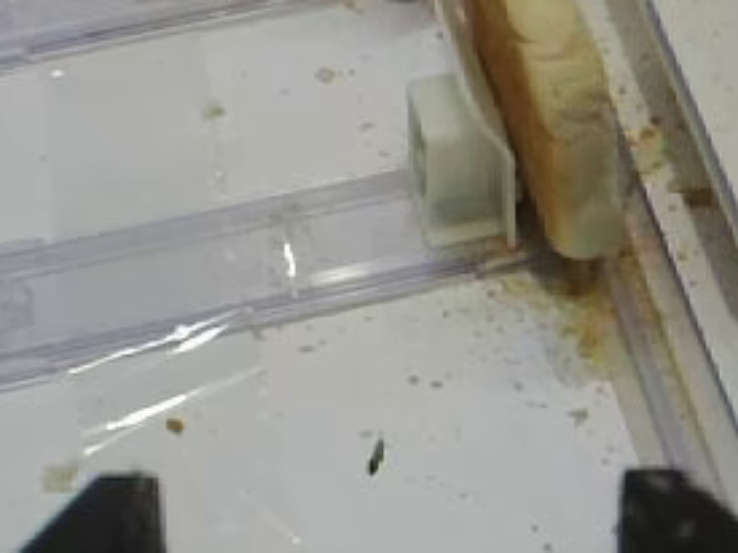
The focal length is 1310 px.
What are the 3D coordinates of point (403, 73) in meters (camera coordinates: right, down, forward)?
(0.010, -0.056, 0.359)

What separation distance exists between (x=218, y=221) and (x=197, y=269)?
1.5cm

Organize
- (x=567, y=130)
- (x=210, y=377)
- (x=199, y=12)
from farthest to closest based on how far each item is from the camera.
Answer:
1. (x=199, y=12)
2. (x=210, y=377)
3. (x=567, y=130)

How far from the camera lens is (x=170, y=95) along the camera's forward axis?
0.359 m

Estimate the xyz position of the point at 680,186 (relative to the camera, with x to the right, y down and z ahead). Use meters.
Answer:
(0.077, -0.022, 0.325)

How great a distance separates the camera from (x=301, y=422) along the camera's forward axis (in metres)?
0.302

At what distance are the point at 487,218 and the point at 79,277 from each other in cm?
10.3

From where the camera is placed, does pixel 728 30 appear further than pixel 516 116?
Yes

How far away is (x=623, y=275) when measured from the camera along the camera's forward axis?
0.312m

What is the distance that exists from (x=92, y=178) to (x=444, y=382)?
0.361 feet

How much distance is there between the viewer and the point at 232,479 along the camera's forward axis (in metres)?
0.296

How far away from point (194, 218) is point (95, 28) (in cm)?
7.5

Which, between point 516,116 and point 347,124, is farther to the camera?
point 347,124

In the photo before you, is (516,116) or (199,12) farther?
(199,12)

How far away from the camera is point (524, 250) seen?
319 mm

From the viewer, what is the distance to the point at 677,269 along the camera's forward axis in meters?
0.310

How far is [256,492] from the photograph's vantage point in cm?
29.4

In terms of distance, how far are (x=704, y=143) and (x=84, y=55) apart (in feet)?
0.564

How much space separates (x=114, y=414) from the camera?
30.6 centimetres

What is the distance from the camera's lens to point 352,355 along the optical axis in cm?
31.0

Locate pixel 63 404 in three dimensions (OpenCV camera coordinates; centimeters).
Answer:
(-7.1, 3.0, 30.8)

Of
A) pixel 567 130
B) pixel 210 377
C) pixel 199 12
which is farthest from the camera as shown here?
pixel 199 12

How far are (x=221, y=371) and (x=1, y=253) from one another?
68 millimetres
